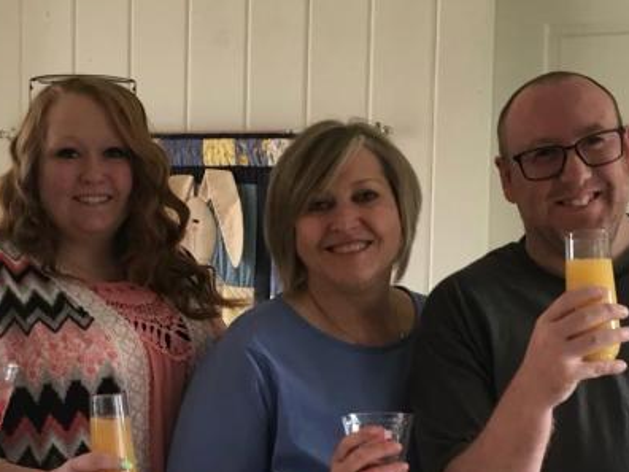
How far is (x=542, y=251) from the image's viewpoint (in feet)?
5.39

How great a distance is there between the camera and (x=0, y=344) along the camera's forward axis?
5.41 ft

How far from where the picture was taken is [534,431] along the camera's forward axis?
1.40 meters

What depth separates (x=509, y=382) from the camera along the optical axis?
154cm

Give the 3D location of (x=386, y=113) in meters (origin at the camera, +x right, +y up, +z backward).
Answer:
(0.17, 0.30, -2.89)

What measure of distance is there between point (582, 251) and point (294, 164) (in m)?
0.45

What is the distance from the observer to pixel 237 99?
2.97 meters

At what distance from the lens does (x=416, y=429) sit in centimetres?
154

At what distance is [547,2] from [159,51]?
0.97 metres

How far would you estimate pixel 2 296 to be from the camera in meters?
1.68

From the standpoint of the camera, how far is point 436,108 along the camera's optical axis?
286 cm

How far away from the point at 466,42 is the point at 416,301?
121 centimetres

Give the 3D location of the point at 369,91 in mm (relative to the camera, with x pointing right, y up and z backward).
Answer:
(130, 352, -2904)

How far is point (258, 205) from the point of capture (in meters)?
2.95

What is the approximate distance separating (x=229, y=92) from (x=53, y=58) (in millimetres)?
506

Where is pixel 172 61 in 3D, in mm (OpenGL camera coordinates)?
(-370, 450, -3017)

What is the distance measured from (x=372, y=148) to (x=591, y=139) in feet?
1.00

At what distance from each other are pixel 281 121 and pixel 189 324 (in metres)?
1.20
